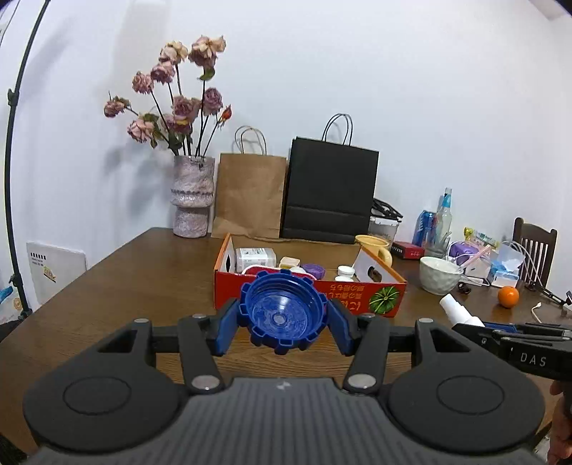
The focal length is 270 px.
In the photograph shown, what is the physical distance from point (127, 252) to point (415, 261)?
871mm

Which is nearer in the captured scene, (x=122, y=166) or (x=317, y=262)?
(x=317, y=262)

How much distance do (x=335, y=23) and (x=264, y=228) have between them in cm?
76.5

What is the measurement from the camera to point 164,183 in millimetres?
824

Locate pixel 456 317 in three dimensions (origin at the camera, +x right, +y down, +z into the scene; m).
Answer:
(0.158, 0.073, 0.203)

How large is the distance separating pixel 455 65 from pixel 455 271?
2.735 ft

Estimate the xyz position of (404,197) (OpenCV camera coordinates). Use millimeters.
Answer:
(426, -147, 886)

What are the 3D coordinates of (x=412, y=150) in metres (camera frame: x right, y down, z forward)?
(0.451, -0.314, 0.836)

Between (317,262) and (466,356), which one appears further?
(317,262)

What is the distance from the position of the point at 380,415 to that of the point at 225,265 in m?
0.44

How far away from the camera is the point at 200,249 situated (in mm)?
689

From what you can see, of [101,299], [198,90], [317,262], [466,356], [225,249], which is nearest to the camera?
[466,356]

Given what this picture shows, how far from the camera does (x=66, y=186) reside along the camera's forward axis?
2.578 ft

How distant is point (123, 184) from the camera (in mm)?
812

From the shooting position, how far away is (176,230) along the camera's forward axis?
76.7cm

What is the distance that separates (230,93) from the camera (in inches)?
29.81

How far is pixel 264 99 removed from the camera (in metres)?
0.77

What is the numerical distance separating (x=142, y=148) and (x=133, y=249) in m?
0.39

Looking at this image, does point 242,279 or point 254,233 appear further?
point 254,233

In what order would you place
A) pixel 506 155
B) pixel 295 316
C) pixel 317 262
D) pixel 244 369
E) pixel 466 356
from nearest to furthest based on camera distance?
pixel 466 356 < pixel 295 316 < pixel 244 369 < pixel 317 262 < pixel 506 155

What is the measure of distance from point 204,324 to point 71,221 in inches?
43.65

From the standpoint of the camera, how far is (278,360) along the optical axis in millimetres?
320

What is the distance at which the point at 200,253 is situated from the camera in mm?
665
